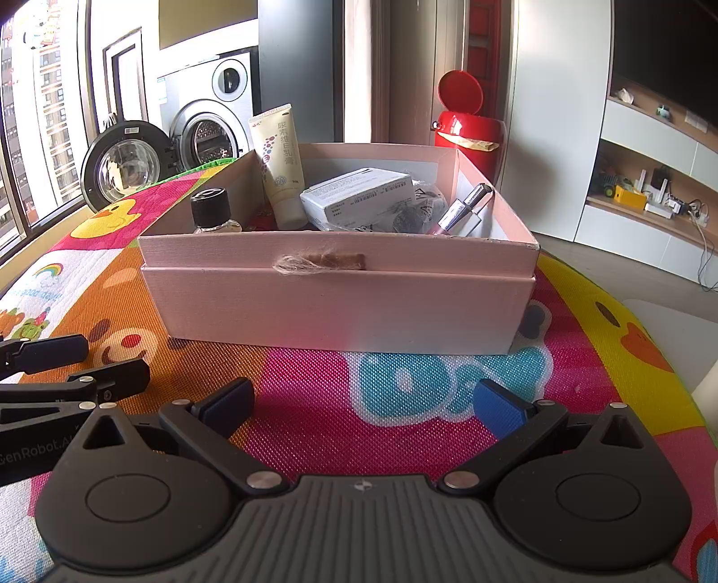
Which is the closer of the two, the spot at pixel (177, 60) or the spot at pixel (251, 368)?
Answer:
The spot at pixel (251, 368) is closest.
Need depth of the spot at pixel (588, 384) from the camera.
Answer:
About 153 millimetres from the camera.
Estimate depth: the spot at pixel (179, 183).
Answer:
It's roughly 427 millimetres from the lens.
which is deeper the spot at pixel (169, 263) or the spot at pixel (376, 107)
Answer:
That's the spot at pixel (376, 107).
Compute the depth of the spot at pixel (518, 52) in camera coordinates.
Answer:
About 1032 millimetres.
